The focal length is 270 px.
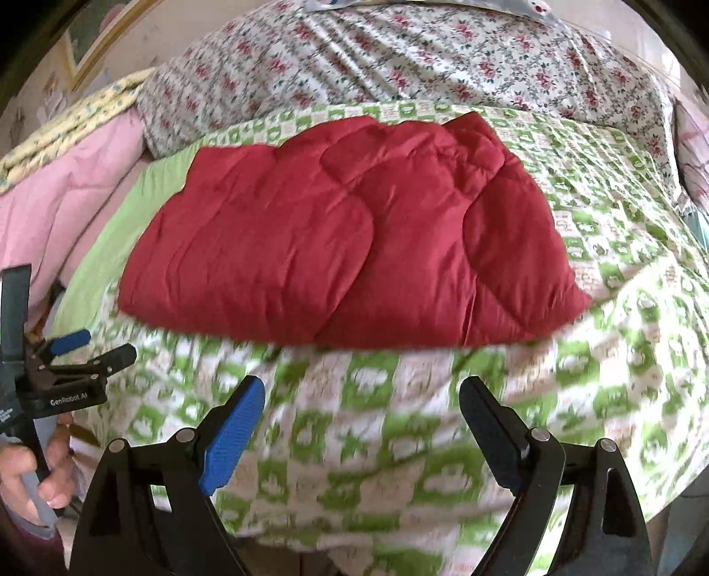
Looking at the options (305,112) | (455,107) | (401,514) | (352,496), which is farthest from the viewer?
(305,112)

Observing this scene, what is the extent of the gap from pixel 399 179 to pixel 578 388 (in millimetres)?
212

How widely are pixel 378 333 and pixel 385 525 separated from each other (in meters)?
0.123

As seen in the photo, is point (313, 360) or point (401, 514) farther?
point (313, 360)

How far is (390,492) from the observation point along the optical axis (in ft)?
0.457

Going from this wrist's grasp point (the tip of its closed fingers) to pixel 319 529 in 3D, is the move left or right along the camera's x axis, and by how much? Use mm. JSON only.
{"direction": "left", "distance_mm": 28}

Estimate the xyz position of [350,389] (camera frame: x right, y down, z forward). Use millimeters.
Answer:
(-7, 66, 201)

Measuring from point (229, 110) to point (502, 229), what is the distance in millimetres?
747

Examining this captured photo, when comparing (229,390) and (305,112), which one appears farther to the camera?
(305,112)

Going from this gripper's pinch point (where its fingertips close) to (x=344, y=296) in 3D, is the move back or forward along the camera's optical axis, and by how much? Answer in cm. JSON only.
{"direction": "forward", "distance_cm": 4.4}

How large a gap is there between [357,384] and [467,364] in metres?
0.084

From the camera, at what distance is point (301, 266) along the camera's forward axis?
179 millimetres

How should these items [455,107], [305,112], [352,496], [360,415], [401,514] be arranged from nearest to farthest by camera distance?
[401,514], [352,496], [360,415], [455,107], [305,112]

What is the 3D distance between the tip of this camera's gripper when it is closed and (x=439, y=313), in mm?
62

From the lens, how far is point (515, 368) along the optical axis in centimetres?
16.7

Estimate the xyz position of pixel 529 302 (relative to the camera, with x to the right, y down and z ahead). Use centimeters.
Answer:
(10.2, 0.0, 14.1)

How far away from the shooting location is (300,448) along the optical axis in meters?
0.193

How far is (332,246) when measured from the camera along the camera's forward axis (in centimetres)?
17.9

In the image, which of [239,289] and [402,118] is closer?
[239,289]

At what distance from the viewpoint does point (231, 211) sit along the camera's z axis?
237 millimetres

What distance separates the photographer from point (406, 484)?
139 millimetres

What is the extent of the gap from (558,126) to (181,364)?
0.832 metres

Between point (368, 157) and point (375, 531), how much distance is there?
0.957ft

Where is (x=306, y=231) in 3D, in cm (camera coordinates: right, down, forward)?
(-3.8, -5.1, 18.8)

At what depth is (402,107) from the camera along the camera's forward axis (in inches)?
19.33

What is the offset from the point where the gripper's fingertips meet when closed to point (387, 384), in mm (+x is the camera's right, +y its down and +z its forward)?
(19, 23, 64)

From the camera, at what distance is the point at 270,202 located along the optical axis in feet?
0.720
